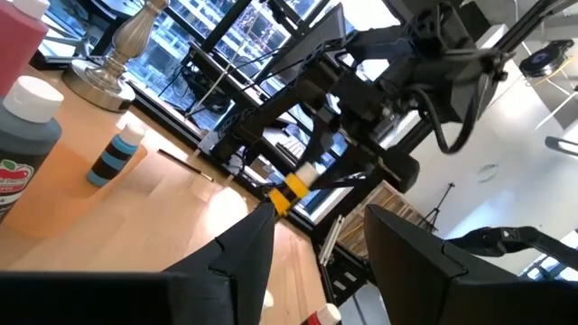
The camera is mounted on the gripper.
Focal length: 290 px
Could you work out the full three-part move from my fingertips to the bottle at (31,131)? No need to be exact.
Left by 199mm, up by 7mm, forward by 108mm
